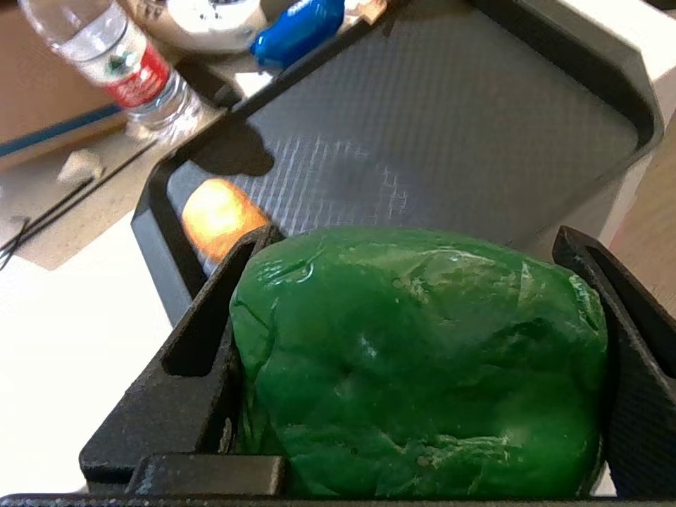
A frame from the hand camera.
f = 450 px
How far away from the viewer does the tan potato @ (218, 214) sit (millimetres)? Return JSON.
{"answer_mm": 369}

Estimate how far from the lens the black textured tray @ (434, 127) is. Measure in millimetres. Return JSON.
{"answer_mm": 404}

What depth does the camera see the point at (115, 44) at (millimetres)? Return JSON.
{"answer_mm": 411}

Which object has the greater depth, the point at (277, 101) or the point at (539, 109)? Return JSON.
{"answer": "point at (277, 101)"}

Depth estimate for the point at (77, 300), please. Measure in millimetres. Return JSON.
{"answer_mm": 462}

Estimate the camera's range to the point at (255, 141). Measure in millimetres. Return JSON.
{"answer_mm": 465}

Need depth of the point at (317, 58) from the camera. Measure in millimetres. Return JSON.
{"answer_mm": 475}

Compute the depth of the point at (25, 72) in camera coordinates. Measure in millimetres. Return JSON.
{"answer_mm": 448}

